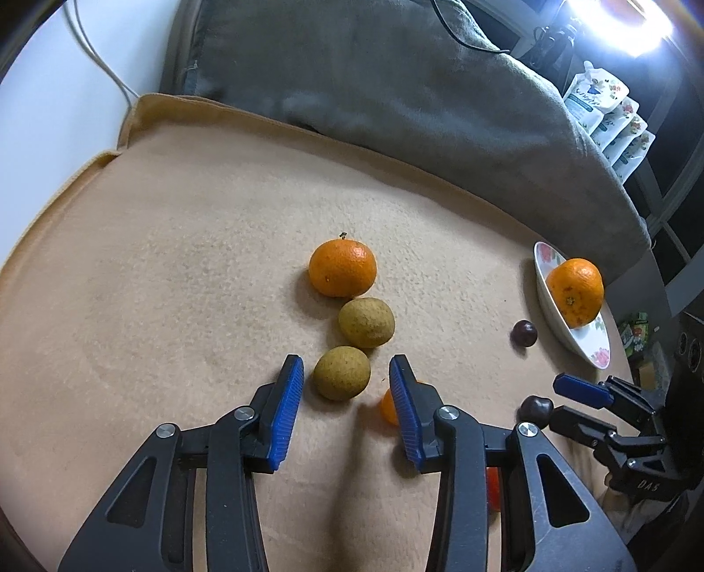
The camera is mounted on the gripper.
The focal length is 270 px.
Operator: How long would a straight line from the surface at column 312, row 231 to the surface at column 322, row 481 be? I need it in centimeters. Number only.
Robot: 14.9
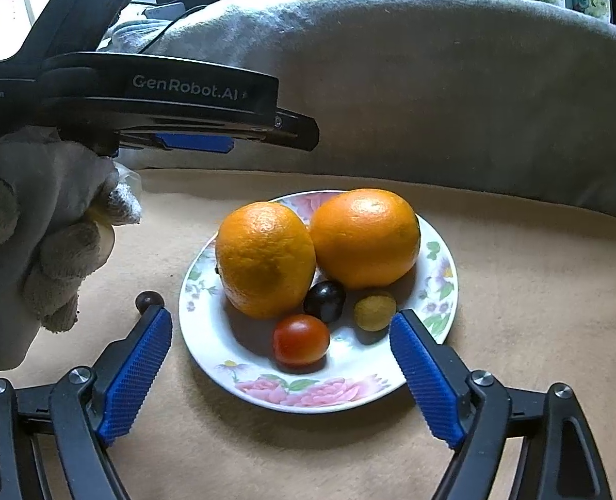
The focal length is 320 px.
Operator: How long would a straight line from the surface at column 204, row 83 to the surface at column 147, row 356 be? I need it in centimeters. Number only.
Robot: 9.0
